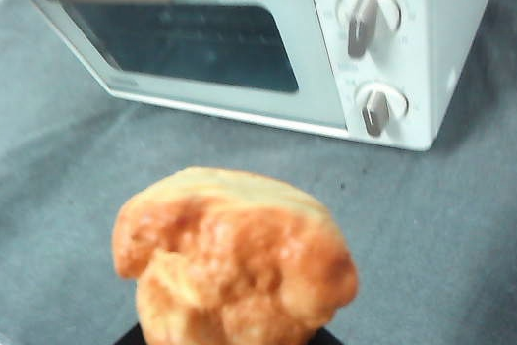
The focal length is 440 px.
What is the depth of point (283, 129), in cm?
43.8
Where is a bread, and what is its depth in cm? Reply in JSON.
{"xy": [238, 259], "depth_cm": 7.9}
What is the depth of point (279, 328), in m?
0.081
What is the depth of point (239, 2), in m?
0.300
